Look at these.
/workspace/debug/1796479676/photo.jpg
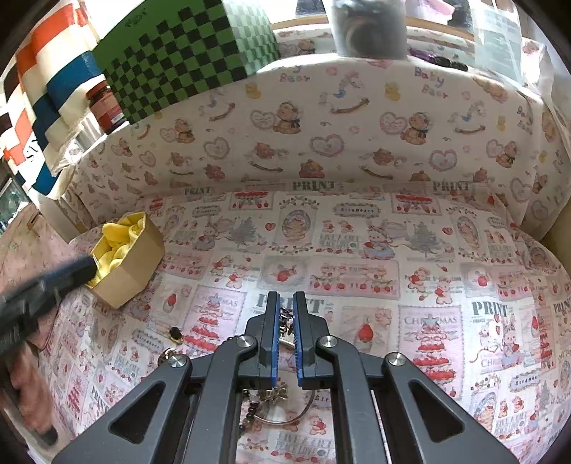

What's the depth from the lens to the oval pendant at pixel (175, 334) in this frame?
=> 16.0cm
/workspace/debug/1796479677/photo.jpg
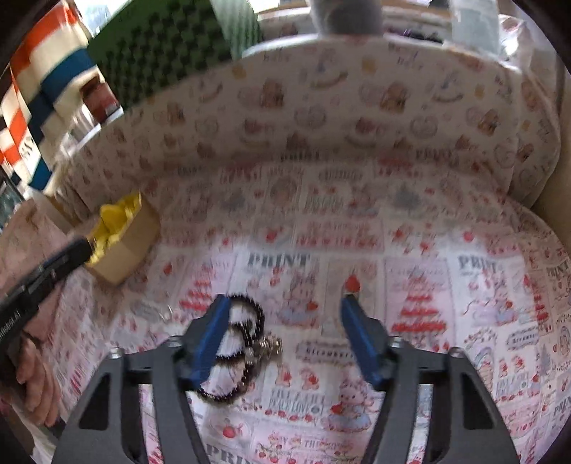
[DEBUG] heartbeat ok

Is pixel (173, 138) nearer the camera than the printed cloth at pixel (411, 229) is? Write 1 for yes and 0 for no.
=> 0
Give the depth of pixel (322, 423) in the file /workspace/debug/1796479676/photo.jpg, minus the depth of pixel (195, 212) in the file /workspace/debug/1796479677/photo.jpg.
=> -14.4cm
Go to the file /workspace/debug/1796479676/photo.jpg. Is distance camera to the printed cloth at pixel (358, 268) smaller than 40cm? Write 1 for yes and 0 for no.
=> 1
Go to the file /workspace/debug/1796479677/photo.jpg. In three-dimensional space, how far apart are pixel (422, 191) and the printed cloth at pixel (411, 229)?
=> 4.9cm
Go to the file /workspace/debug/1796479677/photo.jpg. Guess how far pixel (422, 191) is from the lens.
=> 18.0cm
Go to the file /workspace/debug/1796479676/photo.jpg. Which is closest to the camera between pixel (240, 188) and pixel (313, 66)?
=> pixel (313, 66)
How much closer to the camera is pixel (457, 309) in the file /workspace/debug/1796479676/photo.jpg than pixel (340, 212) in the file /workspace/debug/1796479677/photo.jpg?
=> 6.9cm
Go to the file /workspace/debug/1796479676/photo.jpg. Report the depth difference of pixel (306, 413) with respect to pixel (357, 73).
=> -4.5cm
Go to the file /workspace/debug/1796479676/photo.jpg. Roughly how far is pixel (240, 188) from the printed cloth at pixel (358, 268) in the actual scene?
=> 17.2cm
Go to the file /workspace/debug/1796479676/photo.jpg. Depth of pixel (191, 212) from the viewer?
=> 26.6cm
